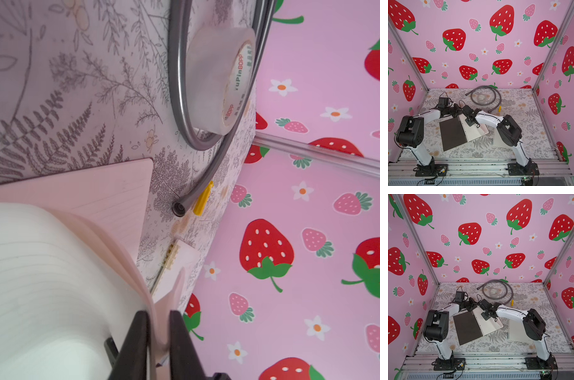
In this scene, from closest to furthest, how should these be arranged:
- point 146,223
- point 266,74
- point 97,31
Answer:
point 97,31
point 146,223
point 266,74

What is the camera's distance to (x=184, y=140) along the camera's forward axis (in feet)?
0.898

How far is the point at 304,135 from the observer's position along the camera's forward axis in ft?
2.340

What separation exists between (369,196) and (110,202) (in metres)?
0.798

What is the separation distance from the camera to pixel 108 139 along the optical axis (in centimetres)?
15.5

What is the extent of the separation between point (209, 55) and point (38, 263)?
223 mm

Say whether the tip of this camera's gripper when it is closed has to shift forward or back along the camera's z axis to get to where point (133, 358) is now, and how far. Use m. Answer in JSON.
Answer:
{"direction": "back", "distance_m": 0.030}

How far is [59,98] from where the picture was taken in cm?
11.2

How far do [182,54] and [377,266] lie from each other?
78.0 cm

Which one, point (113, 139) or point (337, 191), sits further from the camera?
point (337, 191)

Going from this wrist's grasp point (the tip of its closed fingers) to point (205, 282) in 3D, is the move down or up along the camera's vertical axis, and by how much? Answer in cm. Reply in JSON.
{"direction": "down", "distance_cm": 26.3}

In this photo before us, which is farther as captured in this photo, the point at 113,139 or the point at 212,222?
the point at 212,222

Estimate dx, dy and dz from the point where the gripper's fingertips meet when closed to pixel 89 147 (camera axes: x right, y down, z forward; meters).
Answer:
(-0.058, -0.081, 0.049)

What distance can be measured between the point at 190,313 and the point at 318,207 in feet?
1.789

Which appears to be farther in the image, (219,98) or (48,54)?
(219,98)

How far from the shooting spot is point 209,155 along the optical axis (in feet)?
1.278

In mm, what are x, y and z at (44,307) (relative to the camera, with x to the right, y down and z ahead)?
(-105, 79, 138)

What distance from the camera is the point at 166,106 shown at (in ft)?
0.697

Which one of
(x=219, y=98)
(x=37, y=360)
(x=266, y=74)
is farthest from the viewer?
(x=266, y=74)

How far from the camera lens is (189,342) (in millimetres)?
72

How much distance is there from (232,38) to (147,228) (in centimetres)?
21.1

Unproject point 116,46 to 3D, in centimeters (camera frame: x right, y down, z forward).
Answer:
(-4.9, -8.8, 13.7)

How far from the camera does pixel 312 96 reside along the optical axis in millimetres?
542

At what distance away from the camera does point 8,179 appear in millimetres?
100

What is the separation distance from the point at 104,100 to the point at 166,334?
13.6 centimetres

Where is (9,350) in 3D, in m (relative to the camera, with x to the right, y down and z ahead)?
(-0.120, 0.101, 0.124)

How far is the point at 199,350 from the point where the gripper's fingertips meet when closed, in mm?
791
